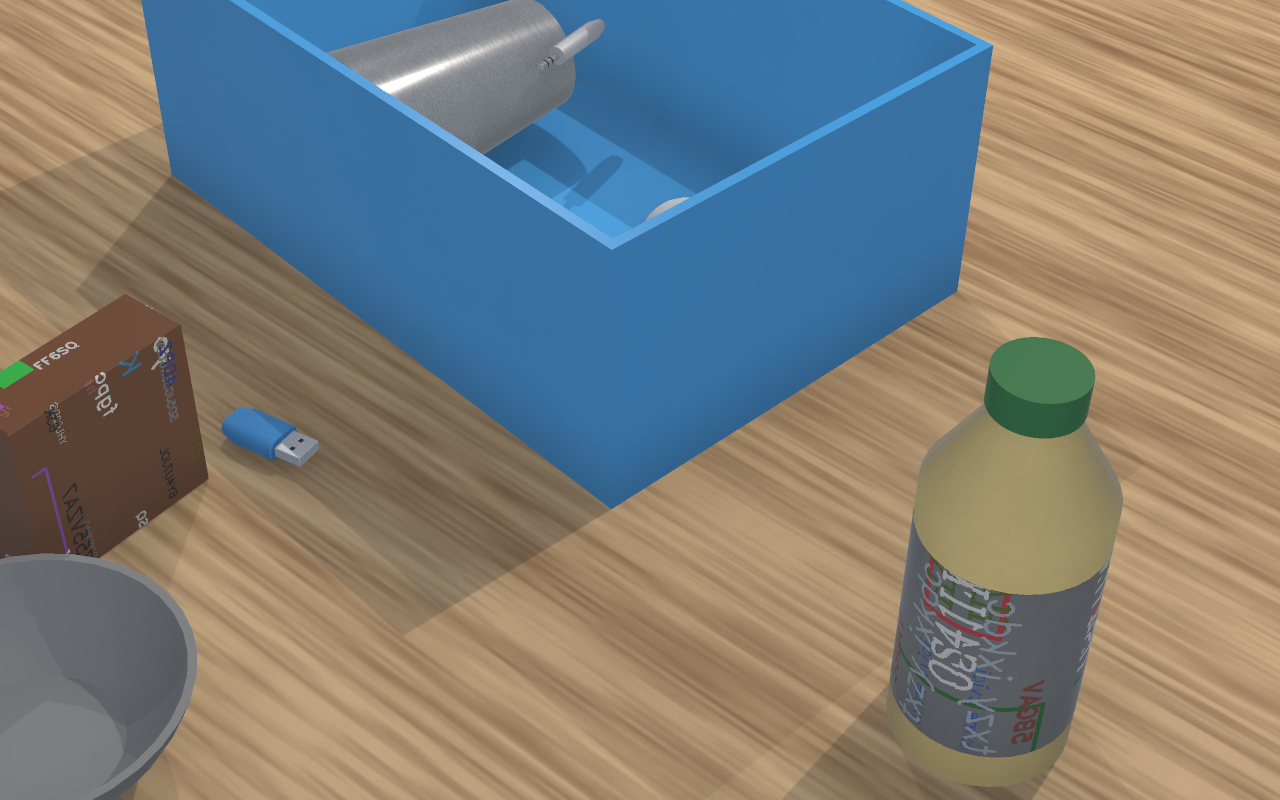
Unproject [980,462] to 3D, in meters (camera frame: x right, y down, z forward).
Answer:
(0.099, 0.018, 0.567)

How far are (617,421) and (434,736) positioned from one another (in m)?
0.133

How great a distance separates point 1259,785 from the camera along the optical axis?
2.081 ft

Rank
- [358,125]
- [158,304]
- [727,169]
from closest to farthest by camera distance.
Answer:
[358,125]
[158,304]
[727,169]

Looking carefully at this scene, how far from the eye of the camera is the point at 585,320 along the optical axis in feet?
2.243

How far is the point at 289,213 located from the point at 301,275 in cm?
3.0

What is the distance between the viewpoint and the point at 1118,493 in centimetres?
58.1

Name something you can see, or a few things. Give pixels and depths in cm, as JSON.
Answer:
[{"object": "plug", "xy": [268, 436], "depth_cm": 74.4}]

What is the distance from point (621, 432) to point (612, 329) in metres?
0.050

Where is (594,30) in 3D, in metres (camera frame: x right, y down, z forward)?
(-0.021, -0.167, 0.882)

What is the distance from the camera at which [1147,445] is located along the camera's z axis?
29.92 inches

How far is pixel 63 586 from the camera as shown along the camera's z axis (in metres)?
0.660

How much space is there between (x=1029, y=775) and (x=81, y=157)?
526mm

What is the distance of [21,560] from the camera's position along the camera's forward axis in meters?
0.656

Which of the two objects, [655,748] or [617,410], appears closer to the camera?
[655,748]

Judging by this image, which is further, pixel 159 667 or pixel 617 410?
pixel 617 410

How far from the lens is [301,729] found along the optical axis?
0.648m

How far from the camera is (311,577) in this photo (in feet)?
2.300
